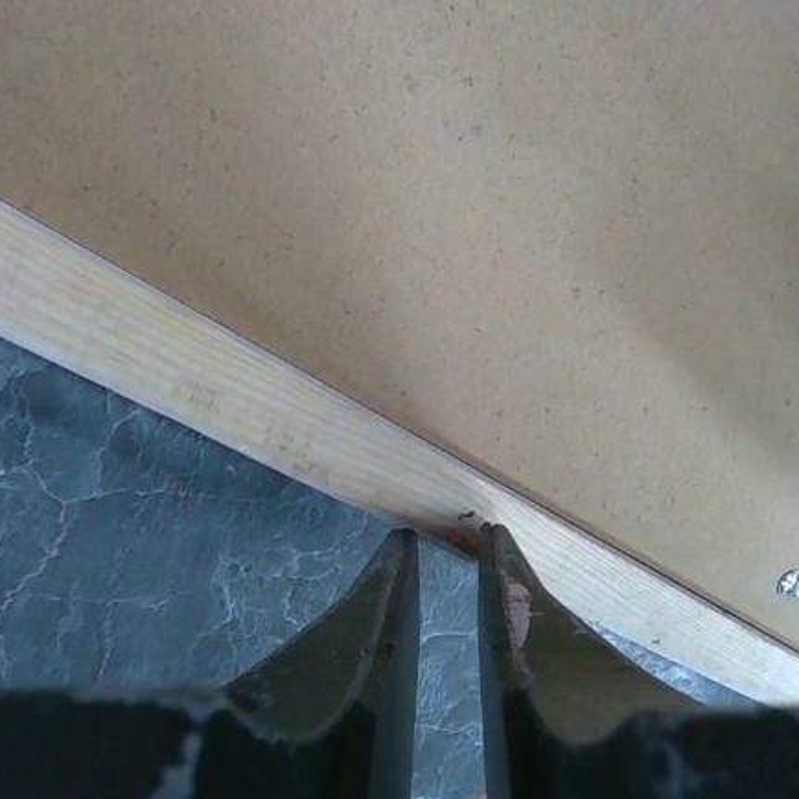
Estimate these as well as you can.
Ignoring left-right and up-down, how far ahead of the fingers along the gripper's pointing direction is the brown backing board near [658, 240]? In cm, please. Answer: 4.8 cm.
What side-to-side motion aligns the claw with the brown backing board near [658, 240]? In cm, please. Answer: 4.2 cm right.
